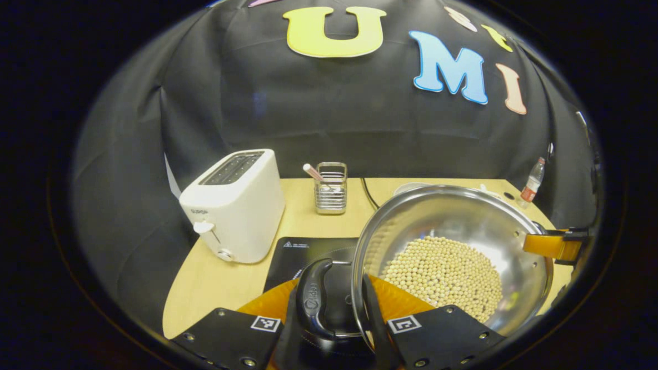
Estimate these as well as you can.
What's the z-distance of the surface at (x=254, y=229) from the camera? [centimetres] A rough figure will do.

I'd say 27 centimetres.

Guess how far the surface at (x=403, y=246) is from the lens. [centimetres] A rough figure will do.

Its depth is about 21 centimetres.

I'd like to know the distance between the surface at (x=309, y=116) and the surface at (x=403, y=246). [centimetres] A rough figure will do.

50 centimetres

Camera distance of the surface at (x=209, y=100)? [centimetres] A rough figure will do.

It's about 46 centimetres away.

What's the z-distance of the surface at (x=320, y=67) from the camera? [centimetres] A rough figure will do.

Roughly 44 centimetres from the viewpoint.

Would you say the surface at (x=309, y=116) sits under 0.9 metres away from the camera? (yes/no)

Yes.

